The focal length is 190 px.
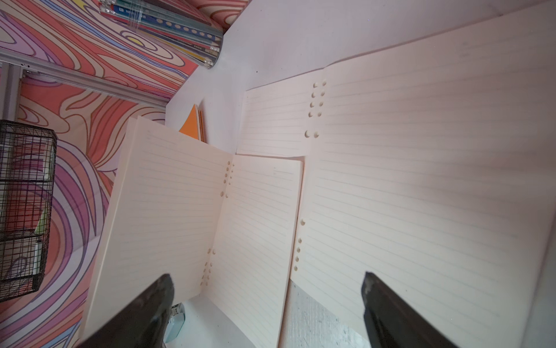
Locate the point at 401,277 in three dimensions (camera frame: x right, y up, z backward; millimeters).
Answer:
(93, -68, -138)

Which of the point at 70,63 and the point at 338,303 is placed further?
the point at 70,63

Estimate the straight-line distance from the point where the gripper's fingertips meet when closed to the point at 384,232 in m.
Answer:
0.101

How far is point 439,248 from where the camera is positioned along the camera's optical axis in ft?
0.405

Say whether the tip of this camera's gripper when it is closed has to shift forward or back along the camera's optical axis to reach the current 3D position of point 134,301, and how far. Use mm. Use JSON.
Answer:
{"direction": "back", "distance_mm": 21}

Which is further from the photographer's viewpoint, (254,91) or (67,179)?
(67,179)

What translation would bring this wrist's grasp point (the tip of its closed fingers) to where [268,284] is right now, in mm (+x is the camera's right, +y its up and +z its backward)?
(-3, -76, -146)

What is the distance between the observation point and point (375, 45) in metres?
0.165

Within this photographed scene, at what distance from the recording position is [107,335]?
61 millimetres

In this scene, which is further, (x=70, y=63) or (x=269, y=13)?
(x=70, y=63)

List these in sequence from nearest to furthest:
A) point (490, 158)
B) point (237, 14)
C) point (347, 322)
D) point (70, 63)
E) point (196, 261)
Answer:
point (490, 158), point (347, 322), point (196, 261), point (237, 14), point (70, 63)

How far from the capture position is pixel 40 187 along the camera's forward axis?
0.520m

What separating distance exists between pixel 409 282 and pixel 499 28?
0.154 m

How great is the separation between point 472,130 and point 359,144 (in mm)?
68

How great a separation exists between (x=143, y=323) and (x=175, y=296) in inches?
10.97

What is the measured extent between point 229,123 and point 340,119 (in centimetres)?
22.4

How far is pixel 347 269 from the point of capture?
16.7 centimetres

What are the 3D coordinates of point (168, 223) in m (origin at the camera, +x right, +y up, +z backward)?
(-0.137, -0.061, -0.261)

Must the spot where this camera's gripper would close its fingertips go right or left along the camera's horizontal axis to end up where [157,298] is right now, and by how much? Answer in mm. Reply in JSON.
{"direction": "left", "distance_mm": 48}

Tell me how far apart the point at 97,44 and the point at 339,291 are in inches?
28.89

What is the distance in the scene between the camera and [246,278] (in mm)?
275

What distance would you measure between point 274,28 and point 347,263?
11.41 inches

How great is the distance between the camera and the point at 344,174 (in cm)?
17.5

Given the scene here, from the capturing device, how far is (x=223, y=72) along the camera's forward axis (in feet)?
1.275

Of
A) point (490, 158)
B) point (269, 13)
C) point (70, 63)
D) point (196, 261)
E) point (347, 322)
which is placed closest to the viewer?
point (490, 158)

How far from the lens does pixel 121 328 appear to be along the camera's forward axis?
0.209ft

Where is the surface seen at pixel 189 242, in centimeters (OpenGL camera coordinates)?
(-12.3, -9.8, -29.7)
